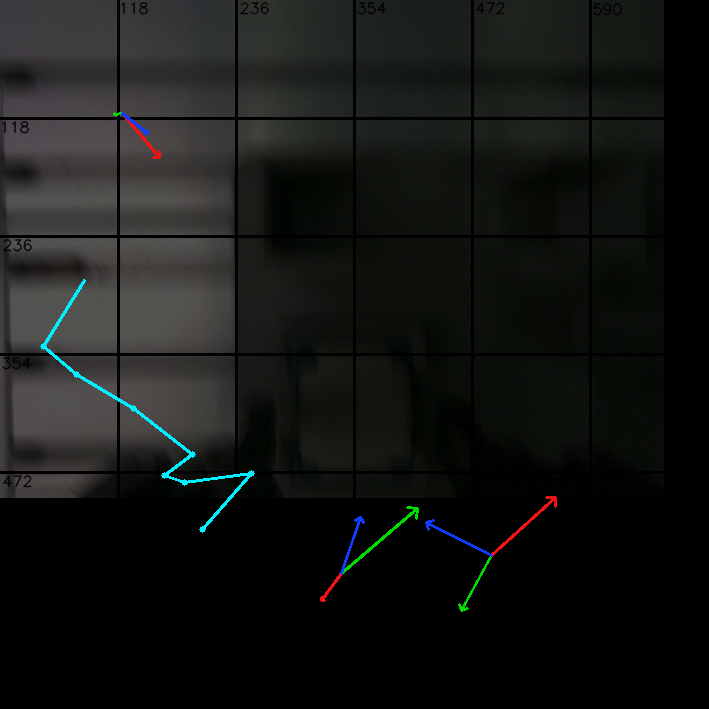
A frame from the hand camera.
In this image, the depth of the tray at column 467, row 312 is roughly seventeen centimetres.
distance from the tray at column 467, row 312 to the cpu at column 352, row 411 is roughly six centimetres
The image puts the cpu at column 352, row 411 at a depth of sixteen centimetres.
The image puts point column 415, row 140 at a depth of seventeen centimetres.
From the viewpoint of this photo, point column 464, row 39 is seventeen centimetres away.
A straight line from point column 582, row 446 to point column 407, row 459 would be eight centimetres long.
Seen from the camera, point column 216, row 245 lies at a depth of seventeen centimetres.
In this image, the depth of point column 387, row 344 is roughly sixteen centimetres.
